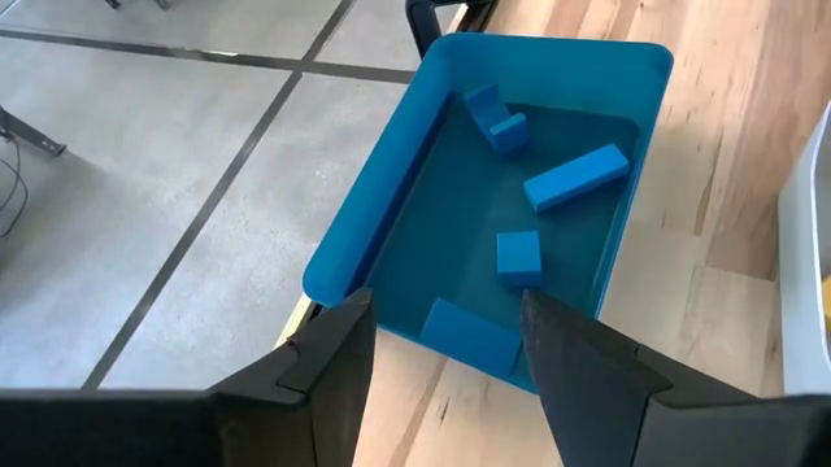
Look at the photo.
Q: What is the Euclidean distance from the gripper fingertips to the white bin at pixel [806, 192] (inches)? Format: JSON
A: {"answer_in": 9.6}
Q: What is the Euclidean distance from the gripper fingertips to the blue block at pixel [601, 166] (inches)? Format: JSON
A: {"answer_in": 9.9}
Q: What is the Euclidean distance from the gripper fingertips to the blue bin at pixel [434, 200] (inches)? Format: JSON
A: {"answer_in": 10.2}
